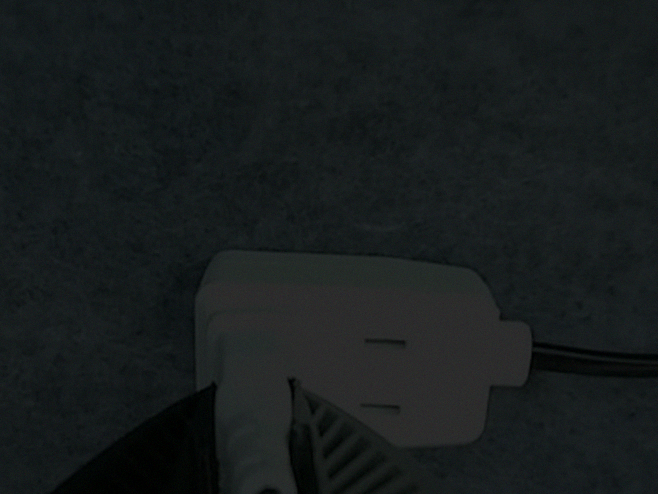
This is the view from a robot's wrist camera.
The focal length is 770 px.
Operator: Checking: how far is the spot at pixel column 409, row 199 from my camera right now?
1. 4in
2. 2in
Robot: 1
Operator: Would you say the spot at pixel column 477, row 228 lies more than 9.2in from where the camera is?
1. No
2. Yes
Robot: 1
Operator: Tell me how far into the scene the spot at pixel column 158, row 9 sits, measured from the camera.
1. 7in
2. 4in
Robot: 2
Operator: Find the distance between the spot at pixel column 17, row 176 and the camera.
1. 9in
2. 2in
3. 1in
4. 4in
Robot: 4
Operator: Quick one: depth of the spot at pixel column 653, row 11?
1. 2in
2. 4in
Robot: 2
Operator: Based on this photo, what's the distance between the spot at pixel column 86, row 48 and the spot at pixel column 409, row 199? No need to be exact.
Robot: 2in.
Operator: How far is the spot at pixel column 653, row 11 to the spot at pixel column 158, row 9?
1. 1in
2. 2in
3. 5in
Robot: 2
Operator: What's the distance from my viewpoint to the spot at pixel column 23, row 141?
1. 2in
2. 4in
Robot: 2
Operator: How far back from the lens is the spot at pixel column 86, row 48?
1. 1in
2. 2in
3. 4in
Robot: 3
